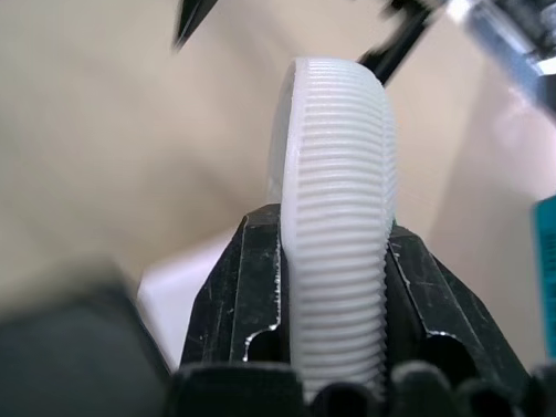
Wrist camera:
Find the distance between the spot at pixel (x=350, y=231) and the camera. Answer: 70 mm.
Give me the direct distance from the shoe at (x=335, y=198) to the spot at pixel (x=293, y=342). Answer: 24 mm.
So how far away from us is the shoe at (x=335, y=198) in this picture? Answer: 71 mm.
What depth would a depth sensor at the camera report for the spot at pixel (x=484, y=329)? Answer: 62 mm.
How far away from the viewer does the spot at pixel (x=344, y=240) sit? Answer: 70 mm.
